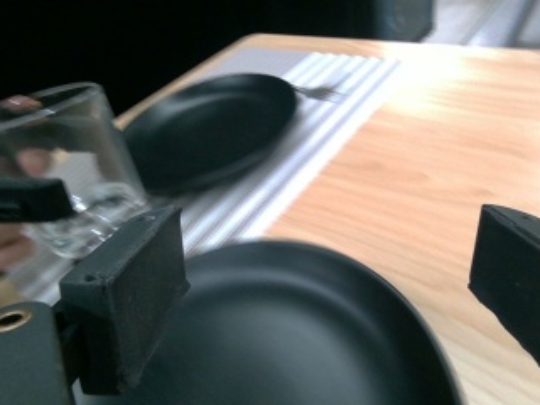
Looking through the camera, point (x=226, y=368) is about 20.9 cm away.
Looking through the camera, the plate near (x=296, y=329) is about 21.1 cm away.
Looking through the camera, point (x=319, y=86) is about 44.8 cm away.
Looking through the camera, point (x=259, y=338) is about 21.5 cm away.
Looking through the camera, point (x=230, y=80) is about 46.2 cm away.
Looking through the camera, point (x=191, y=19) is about 130.0 cm away.
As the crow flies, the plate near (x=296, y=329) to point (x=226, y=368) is 4.4 cm.
